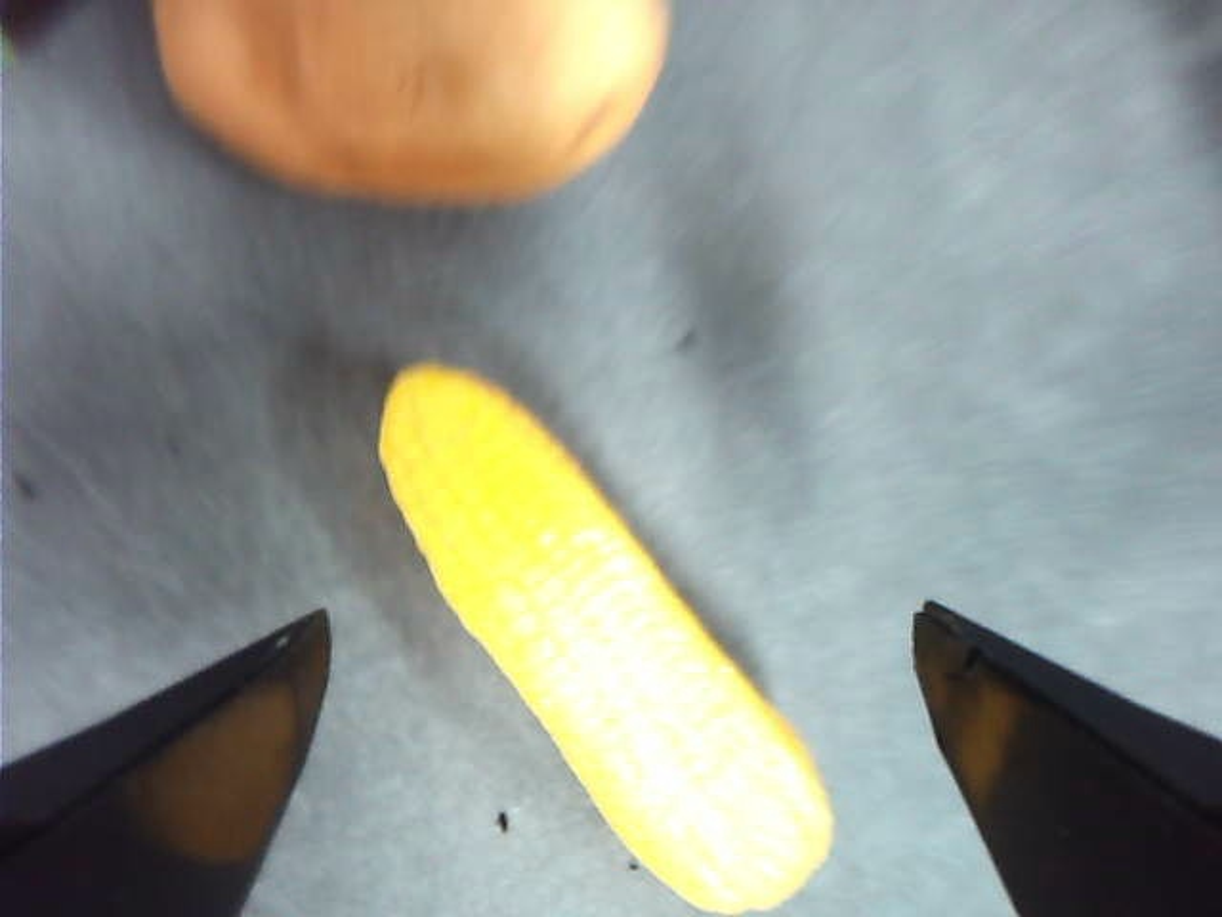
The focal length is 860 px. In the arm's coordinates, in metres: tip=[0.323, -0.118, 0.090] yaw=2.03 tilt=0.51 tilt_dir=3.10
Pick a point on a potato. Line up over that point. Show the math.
Potato: pixel (409, 86)
Where the gripper would land: (575, 613)
Offset right in the picture ≈ -0.032 m
Offset up in the picture ≈ 0.095 m
Picture right, in the arm's axes = (cos(yaw), sin(yaw)) = (cos(2.03), sin(2.03)) = (-0.443, 0.896)
Picture up, in the arm's axes = (-sin(yaw), cos(yaw)) = (-0.896, -0.443)
Move = offset right * picture right + offset up * picture up = -0.032 * (-0.443, 0.896) + 0.095 * (-0.896, -0.443) = (-0.071, -0.071) m
Target = tip + move = (0.323, -0.118) + (-0.071, -0.071) = (0.252, -0.189) m
Length of the move = sqrt((-0.071)^2 + (-0.071)^2) = 0.100 m
Lined up before moving (within 0.02 m)? 0.100 >= 0.02, so no
